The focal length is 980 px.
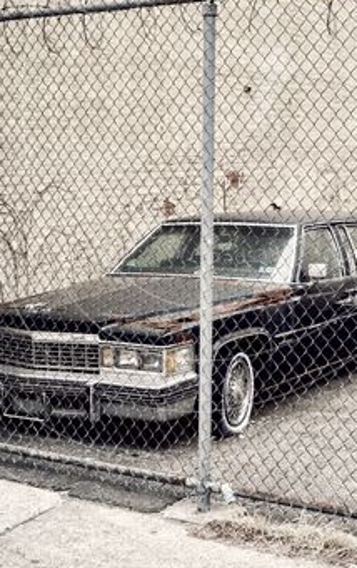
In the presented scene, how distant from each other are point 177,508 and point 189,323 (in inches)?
46.2

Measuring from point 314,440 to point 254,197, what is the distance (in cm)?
621

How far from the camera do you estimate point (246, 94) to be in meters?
11.8

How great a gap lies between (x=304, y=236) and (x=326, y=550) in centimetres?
302

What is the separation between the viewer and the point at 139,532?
4.39 meters

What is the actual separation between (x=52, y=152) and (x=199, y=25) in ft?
9.31

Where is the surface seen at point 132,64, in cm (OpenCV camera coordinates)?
(-47, -220, 971)

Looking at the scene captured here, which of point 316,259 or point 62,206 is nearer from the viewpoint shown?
point 316,259

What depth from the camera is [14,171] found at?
27.9 ft

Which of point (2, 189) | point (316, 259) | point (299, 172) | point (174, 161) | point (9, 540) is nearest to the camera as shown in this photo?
point (9, 540)

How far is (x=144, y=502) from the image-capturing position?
15.6 ft

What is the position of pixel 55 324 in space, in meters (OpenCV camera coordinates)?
(-0.68, 0.21, 5.62)

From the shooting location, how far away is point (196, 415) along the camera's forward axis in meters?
5.87

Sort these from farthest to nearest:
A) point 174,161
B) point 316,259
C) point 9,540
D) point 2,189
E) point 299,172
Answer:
point 299,172 > point 174,161 > point 2,189 > point 316,259 > point 9,540

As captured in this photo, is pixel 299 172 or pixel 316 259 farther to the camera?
pixel 299 172

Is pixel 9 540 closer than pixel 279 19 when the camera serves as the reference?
Yes

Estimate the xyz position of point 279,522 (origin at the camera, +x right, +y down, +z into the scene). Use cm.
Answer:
(45, 102, 443)

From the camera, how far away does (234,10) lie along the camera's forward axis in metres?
11.4

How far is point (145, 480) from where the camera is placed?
5.01 m

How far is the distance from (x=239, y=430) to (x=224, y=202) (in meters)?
5.82

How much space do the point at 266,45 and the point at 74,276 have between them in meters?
4.57

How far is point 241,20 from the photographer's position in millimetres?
11492

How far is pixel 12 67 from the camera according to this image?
8.48 meters
